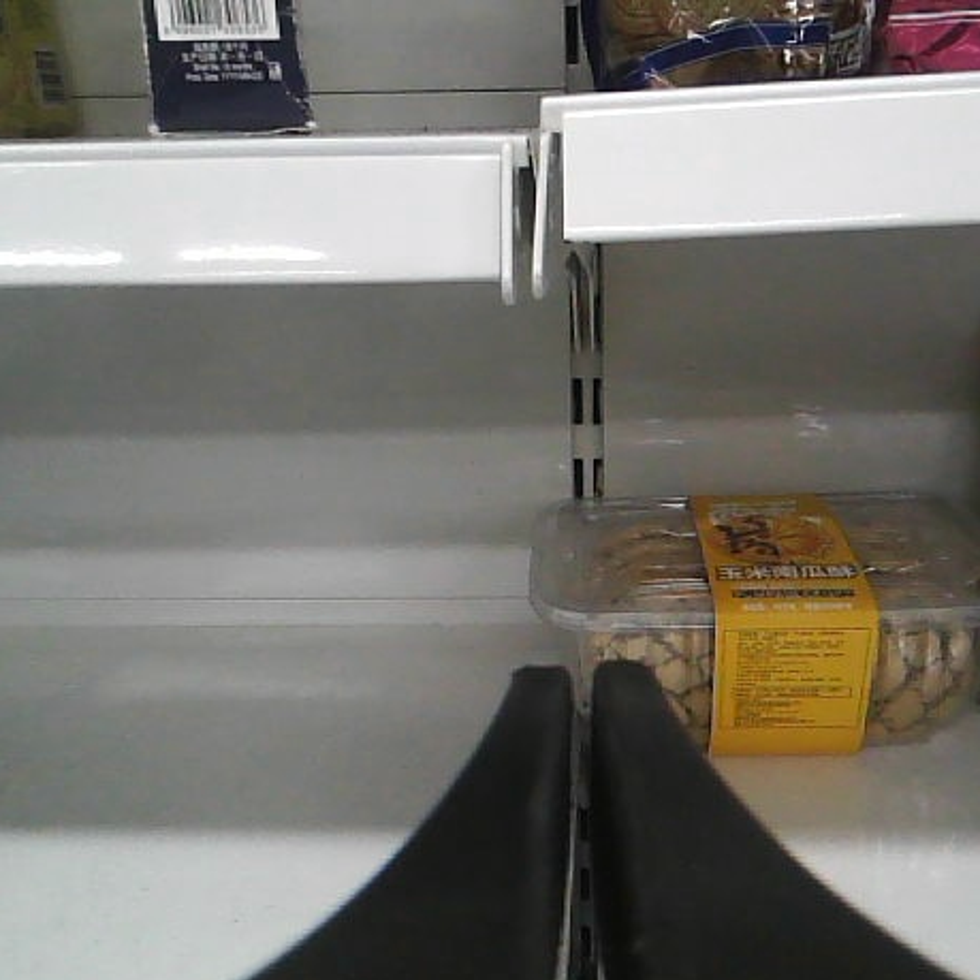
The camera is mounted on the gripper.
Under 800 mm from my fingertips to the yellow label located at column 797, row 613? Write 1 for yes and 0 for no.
1
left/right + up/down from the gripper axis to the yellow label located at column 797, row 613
right: 102 mm, then down: 157 mm
